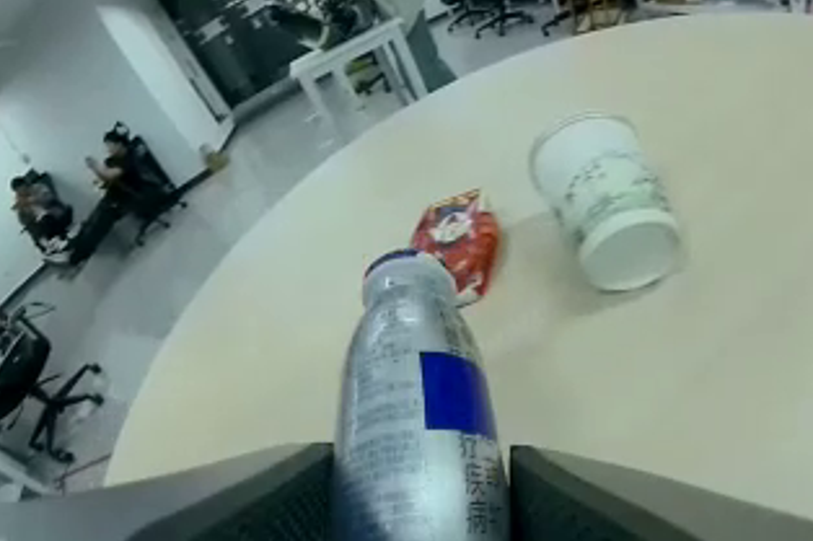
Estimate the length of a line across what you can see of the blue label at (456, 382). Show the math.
Actual size: about 1.8 cm
Edge pixels: (456, 355), (456, 430)
Size in the image = 430 - 355 = 75 px
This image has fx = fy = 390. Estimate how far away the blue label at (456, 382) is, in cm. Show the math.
Distance from the camera = focal length * actual size / size in the image = 390 * 1.8 / 75 = 9.4 cm
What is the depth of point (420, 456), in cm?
8.3
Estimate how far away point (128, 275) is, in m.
3.081
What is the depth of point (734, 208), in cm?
21.3
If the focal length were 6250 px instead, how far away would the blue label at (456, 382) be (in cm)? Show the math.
Distance from the camera = focal length * actual size / size in the image = 6250 * 1.8 / 75 = 150.0 cm
